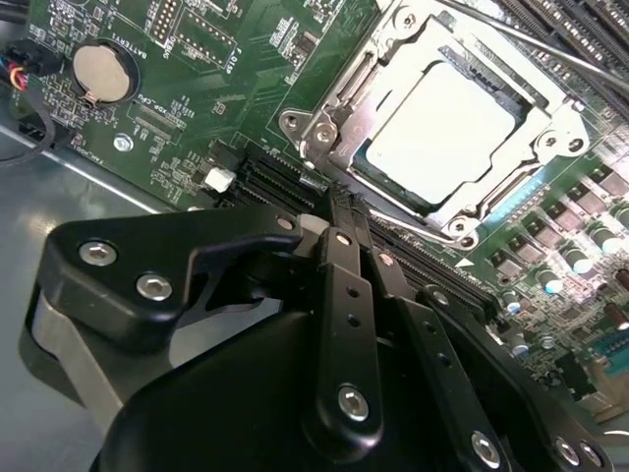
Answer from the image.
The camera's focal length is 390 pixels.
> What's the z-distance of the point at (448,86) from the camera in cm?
13.1
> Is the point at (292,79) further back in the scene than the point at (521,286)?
No.
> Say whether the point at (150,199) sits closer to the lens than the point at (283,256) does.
No.
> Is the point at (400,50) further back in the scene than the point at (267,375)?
Yes.
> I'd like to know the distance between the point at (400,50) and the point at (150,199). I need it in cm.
11.8
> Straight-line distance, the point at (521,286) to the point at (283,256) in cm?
13.7
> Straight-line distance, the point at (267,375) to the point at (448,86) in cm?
11.1
